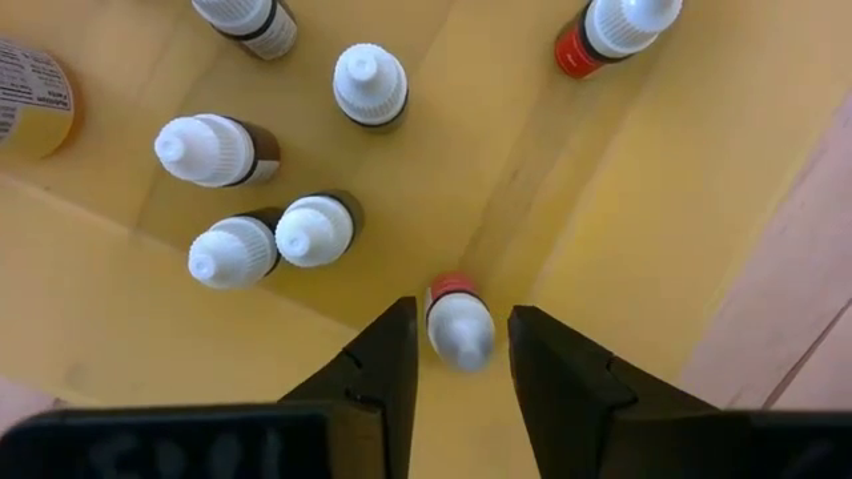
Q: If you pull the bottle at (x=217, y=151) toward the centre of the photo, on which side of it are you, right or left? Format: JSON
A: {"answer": "right"}
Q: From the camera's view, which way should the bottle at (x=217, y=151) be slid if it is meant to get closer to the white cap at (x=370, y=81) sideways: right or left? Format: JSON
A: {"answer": "right"}
